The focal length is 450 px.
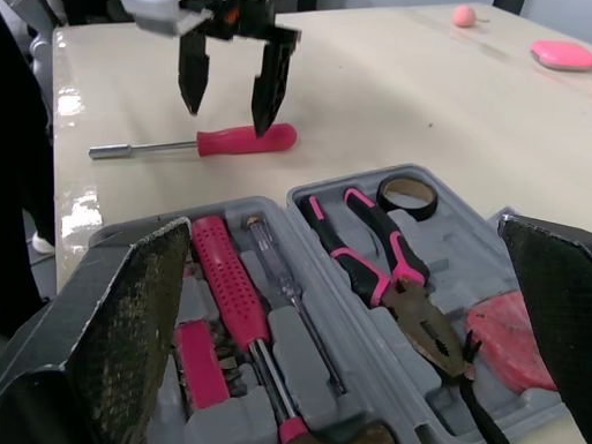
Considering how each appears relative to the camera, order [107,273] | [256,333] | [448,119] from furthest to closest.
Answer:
[448,119] → [256,333] → [107,273]

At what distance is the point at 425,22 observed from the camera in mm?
736

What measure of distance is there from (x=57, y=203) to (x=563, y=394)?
342 mm

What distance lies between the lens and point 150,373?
75 millimetres

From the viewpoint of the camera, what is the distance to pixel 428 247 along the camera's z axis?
0.290 metres

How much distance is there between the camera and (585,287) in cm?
7.0

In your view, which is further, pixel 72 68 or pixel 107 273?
pixel 72 68

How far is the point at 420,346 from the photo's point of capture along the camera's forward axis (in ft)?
0.756

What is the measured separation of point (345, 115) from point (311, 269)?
230 millimetres

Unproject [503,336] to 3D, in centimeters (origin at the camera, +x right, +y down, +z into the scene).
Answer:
(10.7, 5.9, 23.2)

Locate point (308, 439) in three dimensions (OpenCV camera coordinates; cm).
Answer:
(0.5, 9.2, 19.4)

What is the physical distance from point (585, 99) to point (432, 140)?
24.9 centimetres

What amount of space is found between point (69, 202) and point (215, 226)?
0.124m

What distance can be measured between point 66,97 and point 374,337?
407 mm

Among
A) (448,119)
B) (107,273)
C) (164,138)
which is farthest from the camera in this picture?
(448,119)

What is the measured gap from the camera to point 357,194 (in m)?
0.318

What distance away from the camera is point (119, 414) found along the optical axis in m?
0.065

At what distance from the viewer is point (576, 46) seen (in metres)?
0.595

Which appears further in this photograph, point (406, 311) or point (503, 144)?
point (503, 144)

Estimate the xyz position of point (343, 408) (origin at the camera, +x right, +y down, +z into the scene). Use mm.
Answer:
(22, 86, 210)

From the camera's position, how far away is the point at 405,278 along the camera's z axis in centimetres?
26.1

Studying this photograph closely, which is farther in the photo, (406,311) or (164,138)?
(164,138)

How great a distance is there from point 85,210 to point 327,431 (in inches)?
9.08
